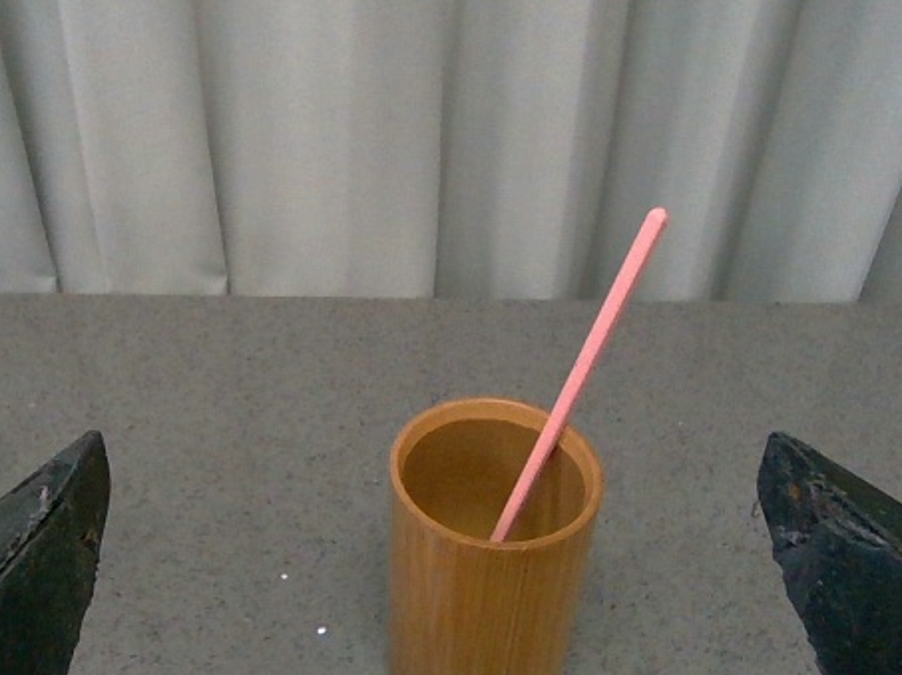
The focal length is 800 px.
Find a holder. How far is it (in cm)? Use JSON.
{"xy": [492, 584], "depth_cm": 28.7}
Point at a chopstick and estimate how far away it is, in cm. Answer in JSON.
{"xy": [582, 365], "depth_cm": 29.6}
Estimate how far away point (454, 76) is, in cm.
60.9
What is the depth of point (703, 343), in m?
0.600
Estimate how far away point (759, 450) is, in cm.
50.1
